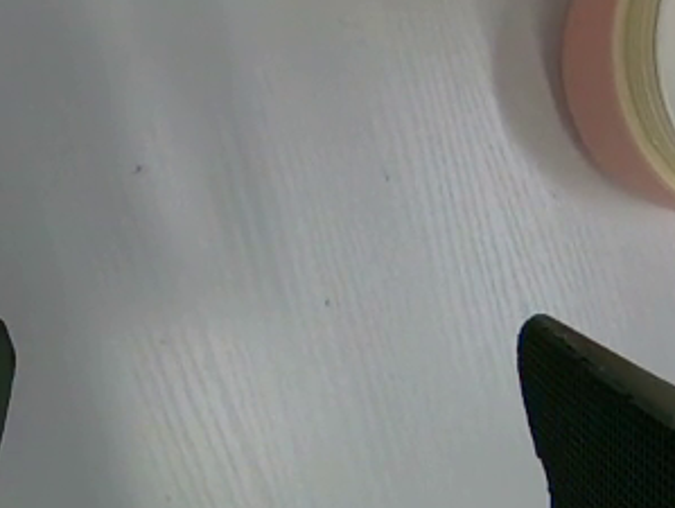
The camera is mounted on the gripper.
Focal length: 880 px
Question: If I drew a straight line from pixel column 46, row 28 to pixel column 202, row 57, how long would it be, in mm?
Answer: My estimate is 51 mm.

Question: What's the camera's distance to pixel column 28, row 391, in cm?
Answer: Estimated at 28.1 cm.

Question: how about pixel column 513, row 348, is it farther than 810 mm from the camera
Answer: no

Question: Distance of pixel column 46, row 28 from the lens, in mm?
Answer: The camera is 271 mm from pixel column 46, row 28.

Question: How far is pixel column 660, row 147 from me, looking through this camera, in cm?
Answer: Looks like 28.7 cm.

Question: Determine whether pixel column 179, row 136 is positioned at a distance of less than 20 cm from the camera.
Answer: no

